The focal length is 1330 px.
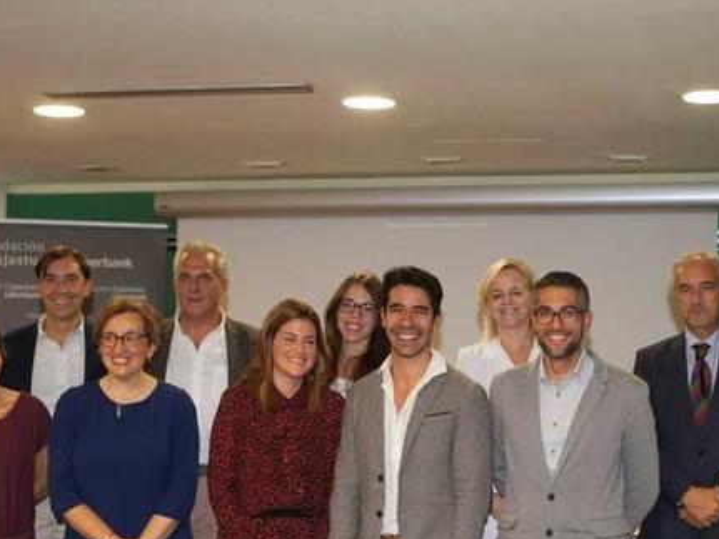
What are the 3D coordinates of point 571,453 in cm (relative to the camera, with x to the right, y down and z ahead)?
(57, 49, 353)

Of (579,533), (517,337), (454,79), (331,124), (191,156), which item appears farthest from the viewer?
(191,156)

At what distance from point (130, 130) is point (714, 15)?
10.2 ft

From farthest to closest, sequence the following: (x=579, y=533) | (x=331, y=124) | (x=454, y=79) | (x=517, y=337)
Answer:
(x=331, y=124), (x=454, y=79), (x=517, y=337), (x=579, y=533)

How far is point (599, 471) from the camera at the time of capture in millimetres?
3513

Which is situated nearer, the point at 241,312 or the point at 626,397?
the point at 626,397

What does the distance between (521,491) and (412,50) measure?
65.0 inches

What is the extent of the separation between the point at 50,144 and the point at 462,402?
3.83 metres

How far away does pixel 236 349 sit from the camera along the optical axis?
14.5 ft

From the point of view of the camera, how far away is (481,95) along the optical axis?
524cm

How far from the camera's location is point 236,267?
7.97 meters

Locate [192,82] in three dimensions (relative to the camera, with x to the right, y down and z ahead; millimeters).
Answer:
(-626, -702, 5055)

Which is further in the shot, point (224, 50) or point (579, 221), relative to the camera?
point (579, 221)

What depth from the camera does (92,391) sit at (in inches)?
149

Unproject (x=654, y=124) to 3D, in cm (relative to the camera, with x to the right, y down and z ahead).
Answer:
(131, -64, 585)

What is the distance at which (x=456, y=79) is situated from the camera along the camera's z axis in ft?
16.2

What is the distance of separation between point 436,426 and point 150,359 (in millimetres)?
1066

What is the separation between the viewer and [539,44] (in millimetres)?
4347

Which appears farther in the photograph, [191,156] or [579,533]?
[191,156]

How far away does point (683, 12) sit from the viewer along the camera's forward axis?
393cm

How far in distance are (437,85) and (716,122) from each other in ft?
4.84

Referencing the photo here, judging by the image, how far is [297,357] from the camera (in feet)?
11.9

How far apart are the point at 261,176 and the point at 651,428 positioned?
4576mm
